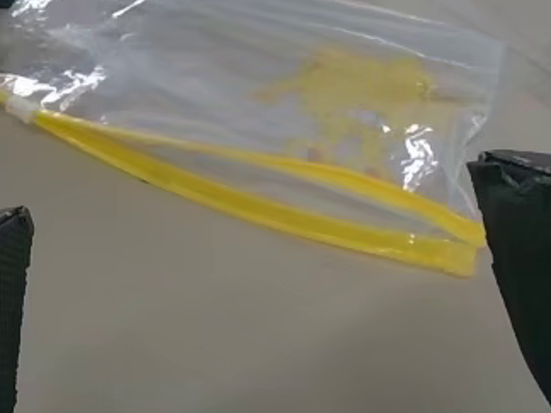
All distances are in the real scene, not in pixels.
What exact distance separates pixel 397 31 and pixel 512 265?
0.842 ft

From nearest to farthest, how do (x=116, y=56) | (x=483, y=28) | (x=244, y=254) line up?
(x=244, y=254), (x=116, y=56), (x=483, y=28)

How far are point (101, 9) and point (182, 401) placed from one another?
19.2 centimetres

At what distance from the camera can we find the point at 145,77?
27.3cm

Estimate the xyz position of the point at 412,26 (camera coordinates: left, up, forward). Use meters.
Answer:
(-0.068, 0.091, 0.339)

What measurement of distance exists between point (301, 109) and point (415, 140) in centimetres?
4.7

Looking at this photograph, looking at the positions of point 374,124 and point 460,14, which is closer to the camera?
point 374,124

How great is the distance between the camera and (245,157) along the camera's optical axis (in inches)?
9.99

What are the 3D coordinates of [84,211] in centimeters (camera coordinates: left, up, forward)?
(6.4, -0.2, 22.1)

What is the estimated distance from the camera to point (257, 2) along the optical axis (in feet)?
1.06

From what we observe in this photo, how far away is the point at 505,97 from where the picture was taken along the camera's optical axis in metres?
0.31

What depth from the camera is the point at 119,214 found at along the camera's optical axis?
0.22 m

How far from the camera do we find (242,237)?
22.9cm

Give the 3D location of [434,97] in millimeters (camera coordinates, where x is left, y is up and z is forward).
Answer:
(-69, 48, 300)

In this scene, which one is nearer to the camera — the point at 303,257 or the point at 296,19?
the point at 303,257

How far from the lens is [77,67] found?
26.9 centimetres

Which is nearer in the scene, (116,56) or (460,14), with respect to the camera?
(116,56)

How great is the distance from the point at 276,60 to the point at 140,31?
63 millimetres

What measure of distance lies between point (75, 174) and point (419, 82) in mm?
159

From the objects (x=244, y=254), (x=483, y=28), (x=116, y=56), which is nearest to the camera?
(x=244, y=254)

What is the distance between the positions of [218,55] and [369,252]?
11.5 centimetres

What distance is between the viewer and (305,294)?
0.22 meters

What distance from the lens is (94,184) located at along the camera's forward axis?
230 millimetres
